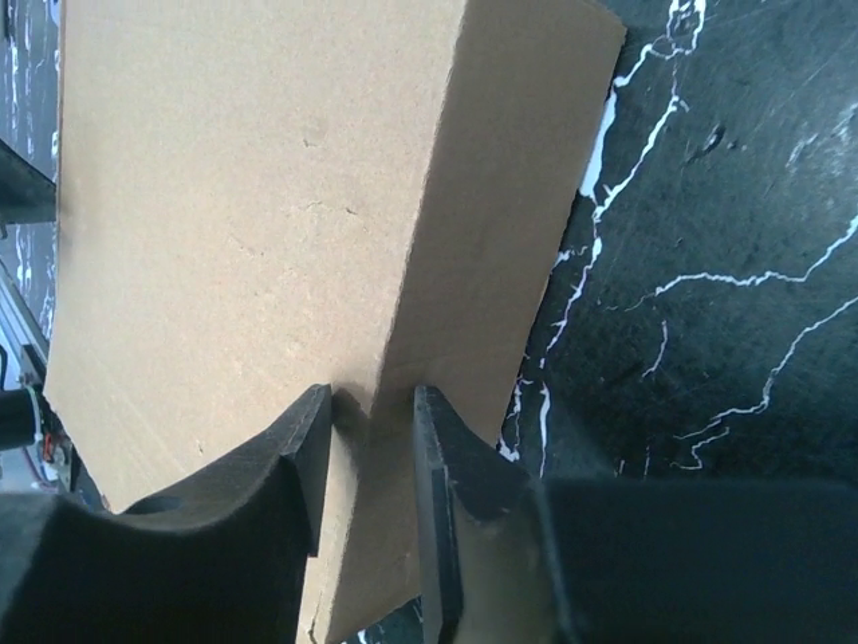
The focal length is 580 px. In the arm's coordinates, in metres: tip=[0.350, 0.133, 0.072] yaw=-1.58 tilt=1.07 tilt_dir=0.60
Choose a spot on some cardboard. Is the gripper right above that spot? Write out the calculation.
Cardboard: at (326, 150)
Spot straight below the gripper: (369, 396)
Error right in the image ≈ -0.011 m
Error up in the image ≈ 0.063 m
Image right, in the arm's axes = (cos(yaw), sin(yaw)) = (cos(-1.58), sin(-1.58)) = (-0.009, -1.000)
Image up, in the arm's axes = (-sin(yaw), cos(yaw)) = (1.000, -0.009)
Move = error right × image right + error up × image up = -0.011 × (-0.009, -1.000) + 0.063 × (1.000, -0.009) = (0.063, 0.010) m
Goal = tip + move = (0.350, 0.133) + (0.063, 0.010) = (0.413, 0.143) m
Distance to move = √(0.063² + 0.010²) = 0.064 m
Lined up (within 0.02 m)? 0.064 ≥ 0.02, so no
